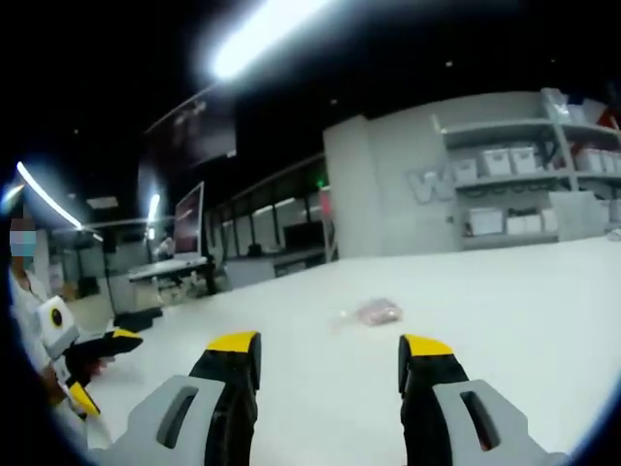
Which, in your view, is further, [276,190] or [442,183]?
[276,190]

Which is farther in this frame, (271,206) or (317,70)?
(271,206)

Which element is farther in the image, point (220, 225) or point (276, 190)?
point (220, 225)

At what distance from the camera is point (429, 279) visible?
1.719 feet

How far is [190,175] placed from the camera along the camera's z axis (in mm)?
581

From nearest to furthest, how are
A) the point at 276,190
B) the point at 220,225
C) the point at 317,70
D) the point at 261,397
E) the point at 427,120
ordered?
the point at 261,397 → the point at 317,70 → the point at 427,120 → the point at 276,190 → the point at 220,225

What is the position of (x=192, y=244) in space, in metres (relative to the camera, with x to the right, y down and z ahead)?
(-0.432, 0.005, 0.575)

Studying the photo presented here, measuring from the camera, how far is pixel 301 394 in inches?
6.61

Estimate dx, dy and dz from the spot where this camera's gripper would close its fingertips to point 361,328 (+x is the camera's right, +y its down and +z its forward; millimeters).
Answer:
(48, 85, 185)

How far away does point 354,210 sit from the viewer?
2.78m

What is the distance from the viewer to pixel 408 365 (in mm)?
78

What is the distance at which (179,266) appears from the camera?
1.605ft

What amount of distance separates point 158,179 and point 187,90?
83.72 inches

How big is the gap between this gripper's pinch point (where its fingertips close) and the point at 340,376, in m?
0.12

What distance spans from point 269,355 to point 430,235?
8.630ft

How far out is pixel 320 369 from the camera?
21.4 cm

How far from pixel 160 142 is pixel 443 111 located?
10.230 feet

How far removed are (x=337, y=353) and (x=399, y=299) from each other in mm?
227

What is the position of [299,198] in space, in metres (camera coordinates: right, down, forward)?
(-0.483, -0.836, 3.841)

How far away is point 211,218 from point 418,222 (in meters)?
4.70

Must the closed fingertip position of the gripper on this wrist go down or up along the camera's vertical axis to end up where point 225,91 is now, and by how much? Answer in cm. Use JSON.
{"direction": "up", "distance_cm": 58.2}

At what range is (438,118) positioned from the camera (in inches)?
84.82

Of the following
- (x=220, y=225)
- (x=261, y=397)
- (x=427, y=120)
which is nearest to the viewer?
(x=261, y=397)

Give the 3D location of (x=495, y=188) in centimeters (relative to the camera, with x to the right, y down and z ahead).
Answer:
(211.2, -66.6, 184.3)

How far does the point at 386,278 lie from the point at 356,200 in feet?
7.40

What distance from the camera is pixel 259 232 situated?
14.744ft

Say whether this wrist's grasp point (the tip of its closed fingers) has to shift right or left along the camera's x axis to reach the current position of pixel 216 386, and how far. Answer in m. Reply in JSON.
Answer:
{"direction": "left", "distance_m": 0.047}
